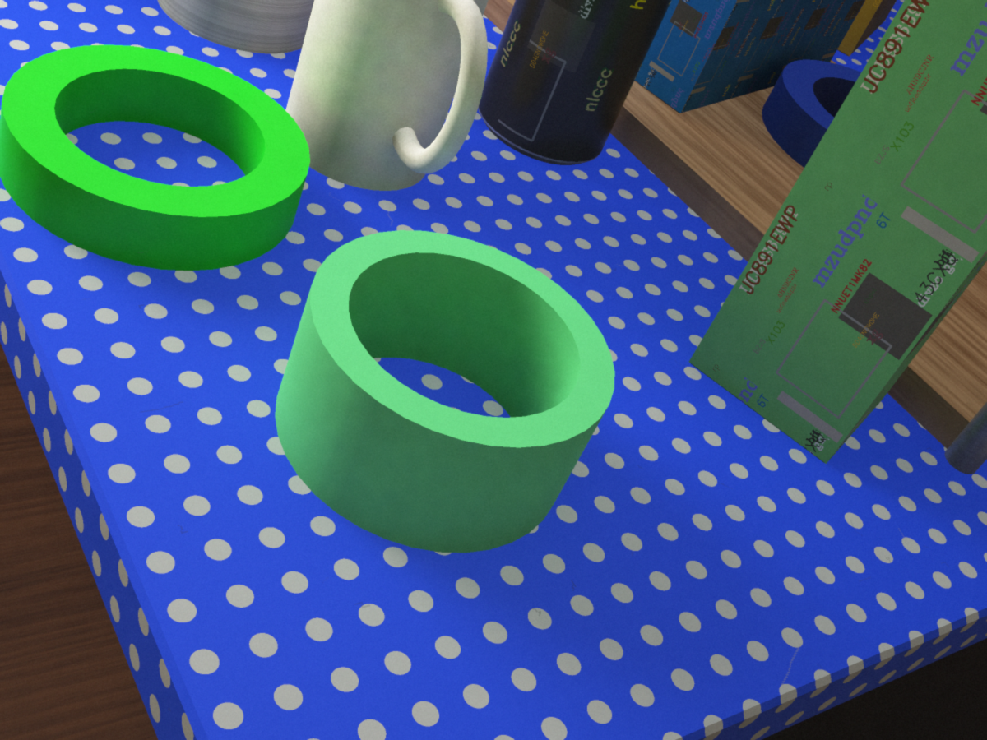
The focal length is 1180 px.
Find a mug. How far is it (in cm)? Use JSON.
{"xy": [388, 87], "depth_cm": 46.6}
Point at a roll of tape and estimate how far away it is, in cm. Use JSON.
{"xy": [417, 441], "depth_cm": 33.3}
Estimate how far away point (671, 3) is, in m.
0.60
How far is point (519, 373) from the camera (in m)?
0.41
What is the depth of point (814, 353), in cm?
44.8
